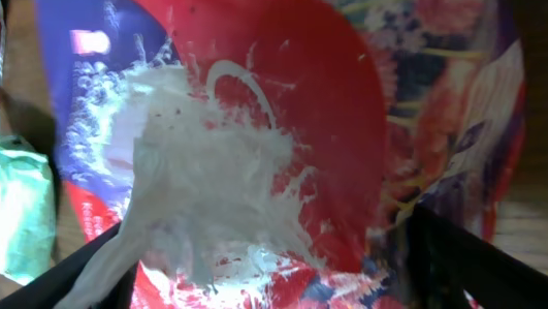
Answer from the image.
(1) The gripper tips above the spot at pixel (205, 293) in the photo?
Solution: yep
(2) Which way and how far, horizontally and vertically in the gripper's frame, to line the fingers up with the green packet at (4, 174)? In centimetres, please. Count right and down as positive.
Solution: [-15.2, 3.8]
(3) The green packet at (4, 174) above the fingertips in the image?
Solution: yep
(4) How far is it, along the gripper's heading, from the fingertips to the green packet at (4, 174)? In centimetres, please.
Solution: 9.1
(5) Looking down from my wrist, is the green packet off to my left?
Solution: yep
